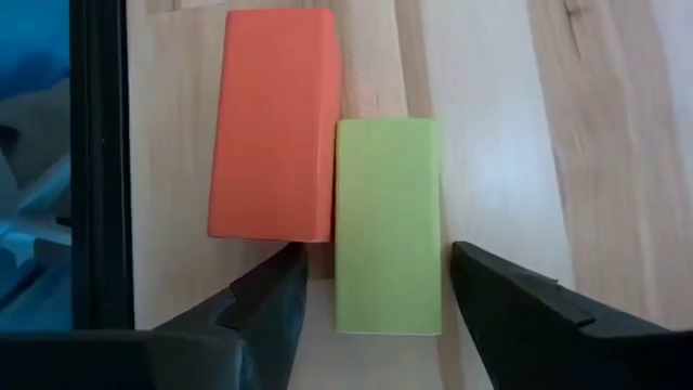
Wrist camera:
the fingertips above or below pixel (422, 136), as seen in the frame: Below
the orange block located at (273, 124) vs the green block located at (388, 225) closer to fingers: The green block
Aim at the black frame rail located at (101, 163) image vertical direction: Up
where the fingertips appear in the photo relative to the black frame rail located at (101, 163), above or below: Below
